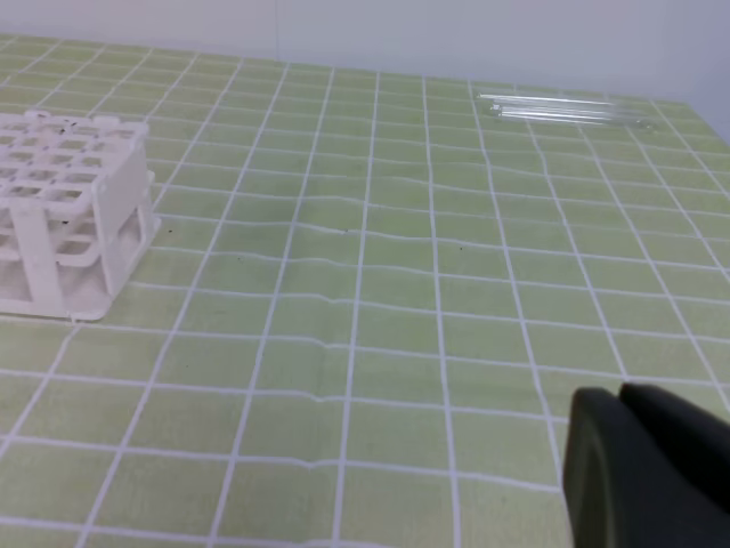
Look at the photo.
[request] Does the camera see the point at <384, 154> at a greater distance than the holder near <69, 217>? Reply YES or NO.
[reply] YES
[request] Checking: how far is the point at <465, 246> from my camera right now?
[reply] ~45.4 centimetres
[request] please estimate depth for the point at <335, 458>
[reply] ~29.5 centimetres
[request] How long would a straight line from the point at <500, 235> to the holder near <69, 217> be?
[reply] ~27.5 centimetres
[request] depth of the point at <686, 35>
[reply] ~71.4 centimetres
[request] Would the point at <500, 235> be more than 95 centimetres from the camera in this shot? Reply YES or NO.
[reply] NO
